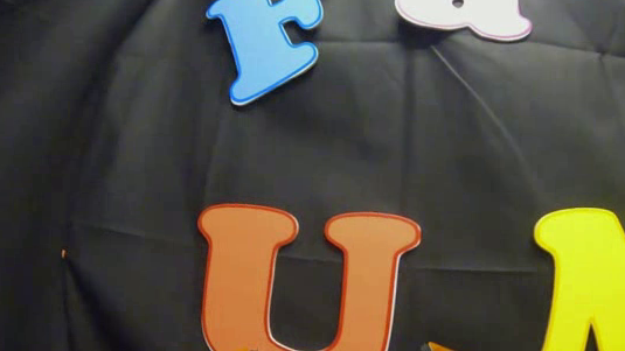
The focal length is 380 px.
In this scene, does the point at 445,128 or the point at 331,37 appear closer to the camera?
the point at 445,128

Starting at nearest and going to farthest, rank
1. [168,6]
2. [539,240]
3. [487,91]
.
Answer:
[539,240] → [487,91] → [168,6]

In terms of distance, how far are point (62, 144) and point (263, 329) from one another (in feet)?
1.599

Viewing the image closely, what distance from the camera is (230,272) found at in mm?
470

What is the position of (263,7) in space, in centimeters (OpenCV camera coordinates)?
(-9.9, -35.9, 63.4)

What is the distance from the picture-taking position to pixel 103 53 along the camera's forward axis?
0.614 metres

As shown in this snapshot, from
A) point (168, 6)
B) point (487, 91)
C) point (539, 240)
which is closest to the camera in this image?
point (539, 240)

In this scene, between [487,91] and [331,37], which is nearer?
[487,91]

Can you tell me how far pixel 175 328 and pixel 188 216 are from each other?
0.183 metres

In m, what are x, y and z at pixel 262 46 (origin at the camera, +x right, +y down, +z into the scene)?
(-0.090, -0.252, 0.602)

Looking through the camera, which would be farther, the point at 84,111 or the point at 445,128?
the point at 84,111

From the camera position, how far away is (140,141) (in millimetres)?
570

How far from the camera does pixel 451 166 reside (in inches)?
18.48

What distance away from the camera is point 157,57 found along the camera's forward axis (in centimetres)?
63.6

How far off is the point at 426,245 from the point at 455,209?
0.211 ft

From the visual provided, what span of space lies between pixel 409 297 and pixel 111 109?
23.60 inches

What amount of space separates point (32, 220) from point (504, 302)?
716 millimetres

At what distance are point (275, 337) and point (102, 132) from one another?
0.481 m

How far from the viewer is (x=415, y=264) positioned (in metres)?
0.430

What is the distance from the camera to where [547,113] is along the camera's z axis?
45.2cm

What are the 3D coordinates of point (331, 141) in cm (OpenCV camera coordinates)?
(2.5, -5.4, 51.7)

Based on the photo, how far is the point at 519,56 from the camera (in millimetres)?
495

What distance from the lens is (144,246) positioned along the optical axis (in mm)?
504
